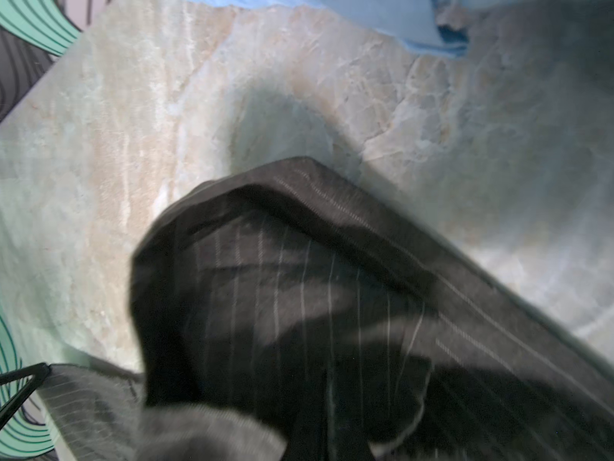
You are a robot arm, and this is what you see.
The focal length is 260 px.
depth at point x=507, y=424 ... 9.8 cm
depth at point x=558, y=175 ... 8.2 cm
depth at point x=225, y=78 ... 14.4 cm
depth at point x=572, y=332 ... 8.9 cm
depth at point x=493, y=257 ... 9.7 cm
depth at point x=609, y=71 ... 7.1 cm
